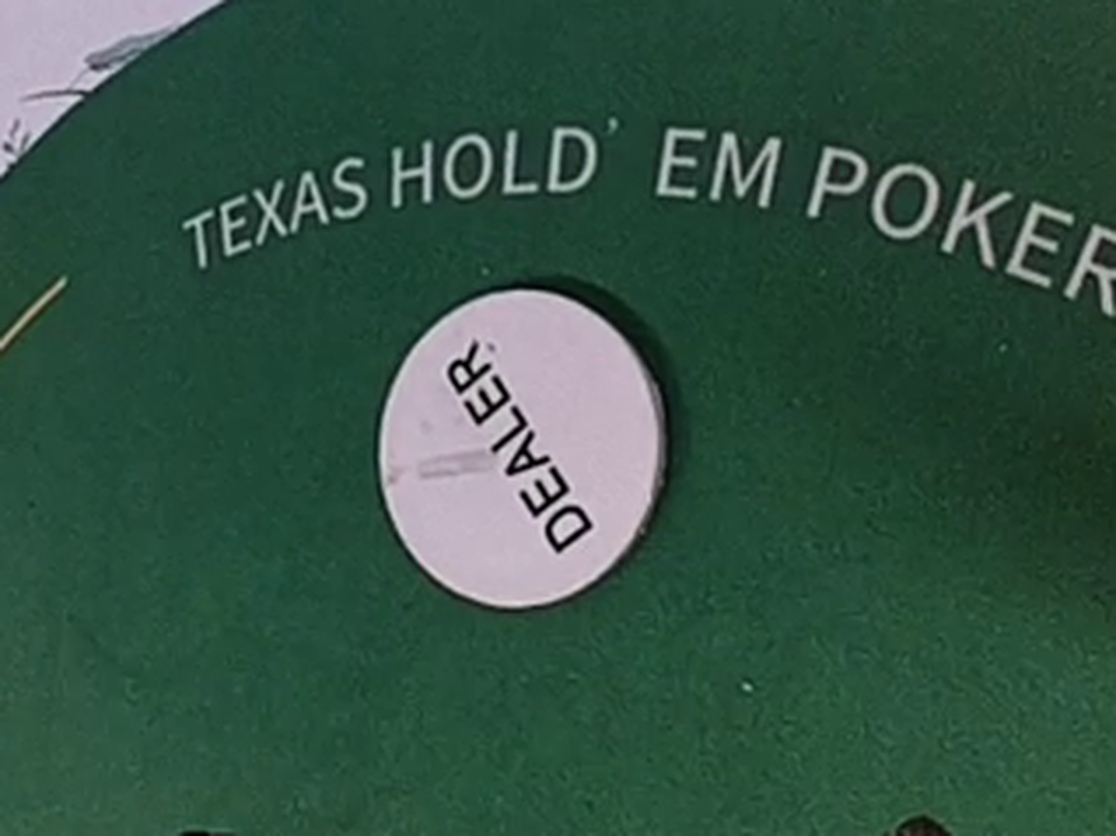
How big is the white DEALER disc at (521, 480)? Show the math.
True span ~ 4.7 cm
Edge pixels: (521, 292), (521, 606)
Span in the image = 606 - 292 = 314 px
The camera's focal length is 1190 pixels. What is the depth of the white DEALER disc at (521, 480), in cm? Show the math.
Distance = focal length * true span / span in the image = 1190 * 4.7 / 314 = 17.8 cm
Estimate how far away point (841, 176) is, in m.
0.162
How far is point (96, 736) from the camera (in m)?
0.210
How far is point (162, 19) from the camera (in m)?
0.239
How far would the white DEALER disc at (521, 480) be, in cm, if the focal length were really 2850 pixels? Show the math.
Distance = focal length * true span / span in the image = 2850 * 4.7 / 314 = 42.7 cm
